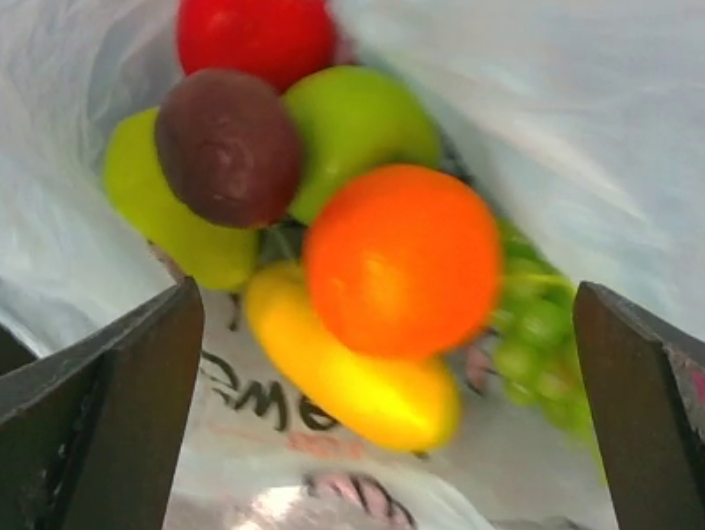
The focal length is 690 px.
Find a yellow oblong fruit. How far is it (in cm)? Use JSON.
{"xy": [397, 403], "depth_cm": 27.6}
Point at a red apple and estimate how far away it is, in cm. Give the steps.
Position in the image: (252, 16)
Edges: (179, 2), (336, 35)
Apparent span = √((336 − 179)² + (35 − 2)²) = 160 px
Actual span ≈ 7.5 cm
Depth = focal length × actual span ÷ apparent span = 690 × 7.5 ÷ 160 = 32.3 cm
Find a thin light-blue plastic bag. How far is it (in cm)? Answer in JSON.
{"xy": [670, 0], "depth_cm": 17.3}
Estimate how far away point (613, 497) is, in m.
0.125
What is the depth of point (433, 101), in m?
0.293
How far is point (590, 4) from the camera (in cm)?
18.5
